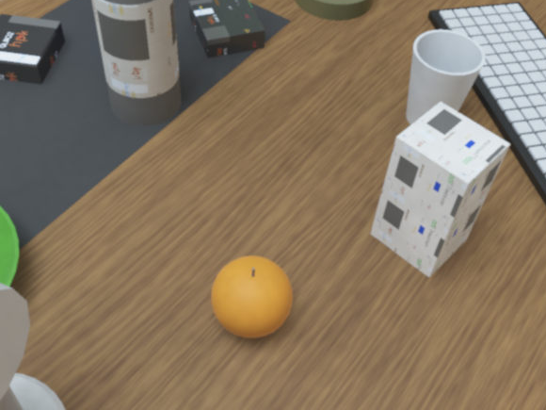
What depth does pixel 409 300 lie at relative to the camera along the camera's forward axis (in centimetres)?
59.7

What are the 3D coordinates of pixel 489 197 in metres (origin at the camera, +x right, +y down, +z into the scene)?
(0.220, -0.008, 0.679)

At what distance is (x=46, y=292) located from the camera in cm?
58.4

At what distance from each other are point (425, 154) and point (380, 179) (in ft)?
0.524

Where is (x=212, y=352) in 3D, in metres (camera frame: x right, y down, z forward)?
(-0.050, 0.121, 0.556)

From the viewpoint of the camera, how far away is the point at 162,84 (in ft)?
2.244

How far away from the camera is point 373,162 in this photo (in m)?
0.701

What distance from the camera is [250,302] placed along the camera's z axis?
1.713 feet

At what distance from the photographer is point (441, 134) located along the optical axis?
0.543 m

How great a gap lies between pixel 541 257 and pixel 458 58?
0.229m

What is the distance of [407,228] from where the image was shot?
595 mm

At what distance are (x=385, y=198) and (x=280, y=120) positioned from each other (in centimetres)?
19.0

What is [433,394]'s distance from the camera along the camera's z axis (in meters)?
0.541

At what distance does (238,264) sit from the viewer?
0.542 meters

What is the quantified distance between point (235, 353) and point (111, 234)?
168 millimetres

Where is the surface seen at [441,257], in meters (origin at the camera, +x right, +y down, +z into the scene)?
(0.153, 0.048, 0.602)
